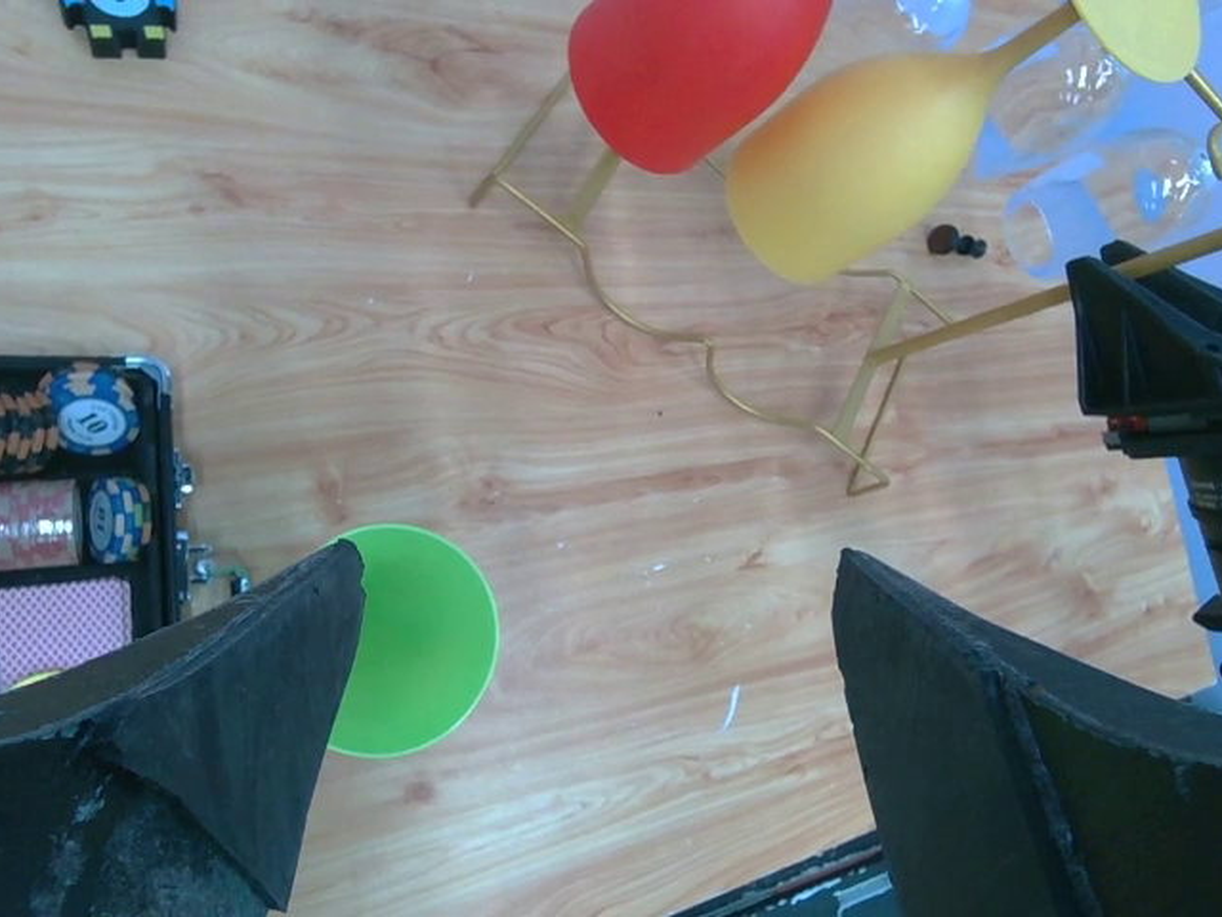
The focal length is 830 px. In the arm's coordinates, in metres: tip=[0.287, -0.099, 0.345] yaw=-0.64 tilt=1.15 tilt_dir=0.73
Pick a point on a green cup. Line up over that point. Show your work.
Green cup: pixel (432, 631)
Where the gripper would land: (338, 615)
Error right in the picture ≈ 0.020 m
Error up in the picture ≈ -0.010 m
Picture right, in the arm's axes = (cos(yaw), sin(yaw)) = (cos(-0.64), sin(-0.64)) = (0.802, -0.597)
Picture up, in the arm's axes = (-sin(yaw), cos(yaw)) = (0.597, 0.802)
Move = error right × picture right + error up × picture up = 0.020 × (0.802, -0.597) + (-0.010) × (0.597, 0.802) = (0.010, -0.020) m
New position = tip + move = (0.287, -0.099) + (0.010, -0.020) = (0.297, -0.119) m
Distance to move = √(0.010² + (-0.020)²) = 0.022 m
Lined up before the move (within 0.02 m)? 0.022 ≥ 0.02, so no
